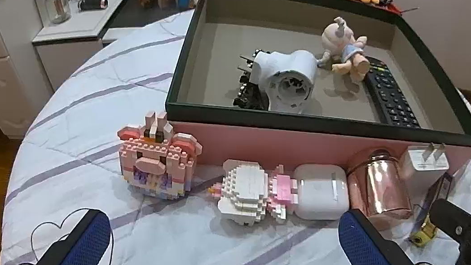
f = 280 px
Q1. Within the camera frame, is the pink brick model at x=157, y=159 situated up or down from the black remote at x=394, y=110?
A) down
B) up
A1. A

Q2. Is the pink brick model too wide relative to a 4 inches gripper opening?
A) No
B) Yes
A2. A

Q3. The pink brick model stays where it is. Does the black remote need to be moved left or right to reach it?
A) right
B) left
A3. B

